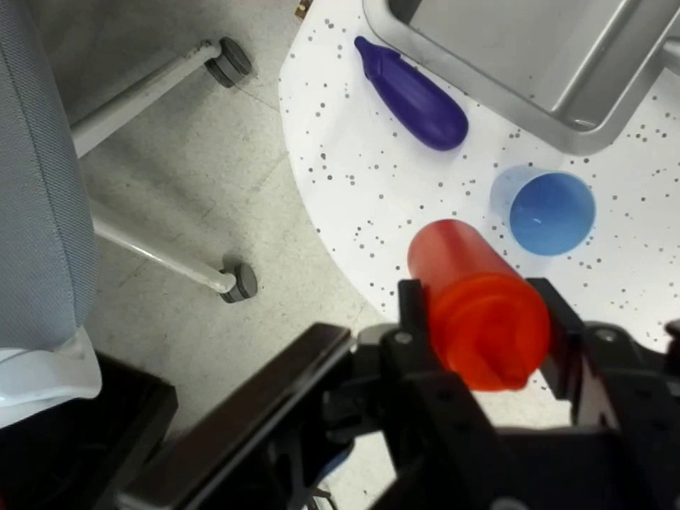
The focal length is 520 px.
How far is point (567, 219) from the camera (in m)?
0.28
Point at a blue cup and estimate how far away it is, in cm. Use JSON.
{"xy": [554, 214], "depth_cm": 28.1}
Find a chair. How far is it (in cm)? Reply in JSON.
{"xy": [15, 163], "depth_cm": 43.7}
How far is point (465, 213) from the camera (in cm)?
34.7
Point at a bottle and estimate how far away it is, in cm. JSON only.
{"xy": [455, 251], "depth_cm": 16.8}
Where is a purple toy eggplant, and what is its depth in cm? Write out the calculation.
Location: (416, 100)
Edges: (355, 39), (460, 144)
Span in pixels = √((460 − 355)² + (144 − 39)²) = 148 px
Real span ≈ 8.8 cm
Depth = focal length × real span ÷ span in pixels = 520 × 8.8 ÷ 148 = 30.9 cm
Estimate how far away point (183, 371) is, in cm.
98.5
